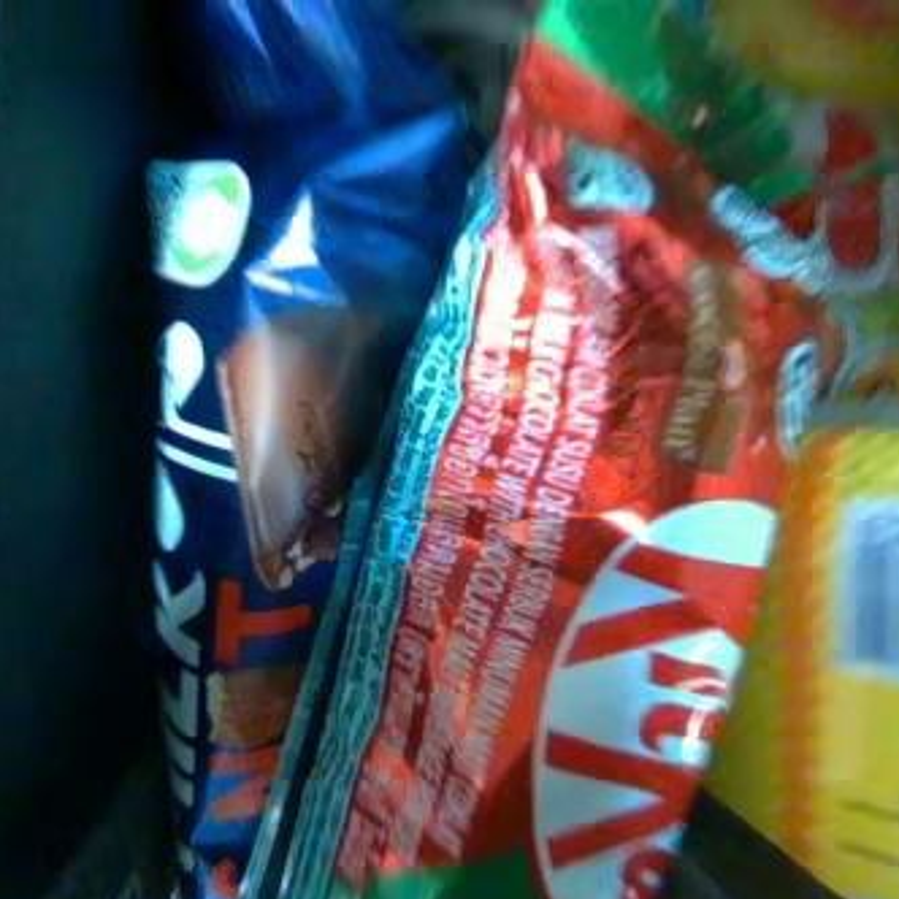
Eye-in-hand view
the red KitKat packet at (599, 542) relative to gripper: Right: 2cm; up: 4cm; back: 2cm
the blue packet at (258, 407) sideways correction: Left: 1cm
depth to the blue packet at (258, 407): 8cm
